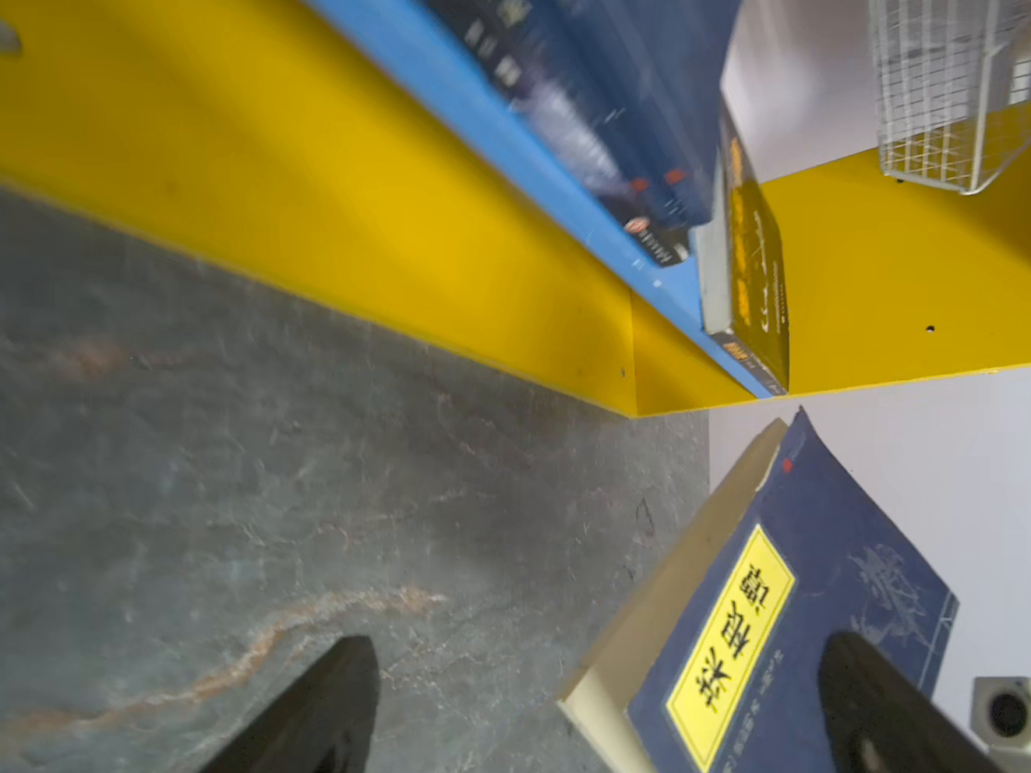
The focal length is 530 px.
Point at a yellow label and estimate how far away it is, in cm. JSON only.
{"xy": [711, 685], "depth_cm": 19.1}
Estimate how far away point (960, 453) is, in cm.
69.5
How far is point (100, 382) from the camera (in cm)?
16.9
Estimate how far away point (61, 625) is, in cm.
15.4
